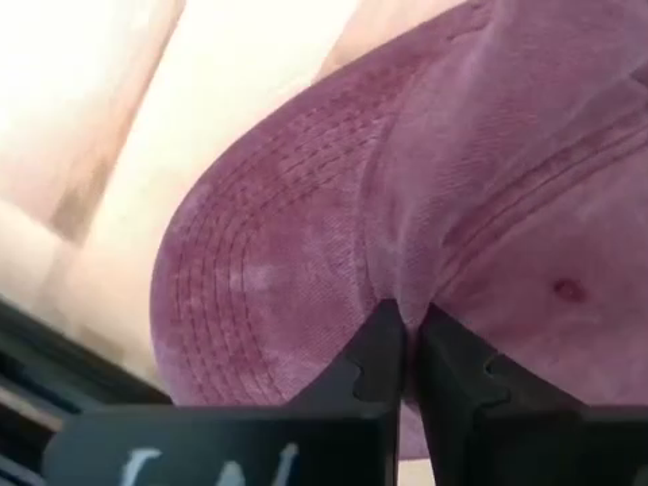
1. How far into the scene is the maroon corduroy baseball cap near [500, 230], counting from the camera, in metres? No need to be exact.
Estimated at 0.12 m.
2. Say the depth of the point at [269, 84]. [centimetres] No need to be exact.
Its depth is about 17 cm.
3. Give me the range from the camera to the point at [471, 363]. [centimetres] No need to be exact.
About 7 cm.
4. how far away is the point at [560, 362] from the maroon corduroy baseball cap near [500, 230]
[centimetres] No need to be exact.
Close to 5 cm.
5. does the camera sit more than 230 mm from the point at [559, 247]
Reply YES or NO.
NO
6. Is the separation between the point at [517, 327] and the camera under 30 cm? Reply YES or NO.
YES
